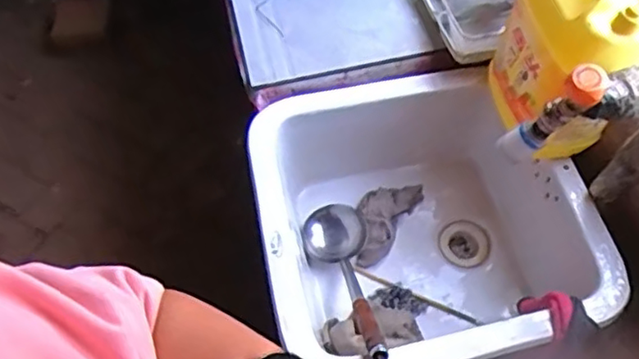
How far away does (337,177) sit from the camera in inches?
44.00

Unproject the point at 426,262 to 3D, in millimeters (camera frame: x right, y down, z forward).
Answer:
(180, 139, 1054)

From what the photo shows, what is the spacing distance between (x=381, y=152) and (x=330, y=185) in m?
0.110

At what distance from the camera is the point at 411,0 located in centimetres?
105.6

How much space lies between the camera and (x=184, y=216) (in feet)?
6.461

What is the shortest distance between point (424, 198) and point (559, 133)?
287 millimetres

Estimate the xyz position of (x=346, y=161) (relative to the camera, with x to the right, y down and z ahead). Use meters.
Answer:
(0.047, -0.032, 1.100)

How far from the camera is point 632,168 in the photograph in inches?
31.18

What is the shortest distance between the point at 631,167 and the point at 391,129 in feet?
1.258

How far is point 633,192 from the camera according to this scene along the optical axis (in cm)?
83.8

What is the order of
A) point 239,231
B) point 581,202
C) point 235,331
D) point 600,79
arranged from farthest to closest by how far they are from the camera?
1. point 239,231
2. point 581,202
3. point 600,79
4. point 235,331

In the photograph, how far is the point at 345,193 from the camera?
3.718 feet

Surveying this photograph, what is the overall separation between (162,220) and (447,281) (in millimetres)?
1176

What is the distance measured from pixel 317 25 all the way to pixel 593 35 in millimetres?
481

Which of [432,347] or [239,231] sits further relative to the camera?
[239,231]

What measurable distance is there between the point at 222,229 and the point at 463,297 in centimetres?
109.4

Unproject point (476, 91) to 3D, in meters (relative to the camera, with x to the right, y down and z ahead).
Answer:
(0.249, -0.139, 0.991)

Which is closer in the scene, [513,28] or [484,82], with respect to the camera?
[513,28]

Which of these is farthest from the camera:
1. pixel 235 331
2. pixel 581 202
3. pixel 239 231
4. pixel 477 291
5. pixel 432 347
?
pixel 239 231

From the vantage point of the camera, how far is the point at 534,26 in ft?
2.661

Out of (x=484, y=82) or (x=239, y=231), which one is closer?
(x=484, y=82)

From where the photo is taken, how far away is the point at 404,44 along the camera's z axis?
1.030 metres

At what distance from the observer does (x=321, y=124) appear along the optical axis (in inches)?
39.56
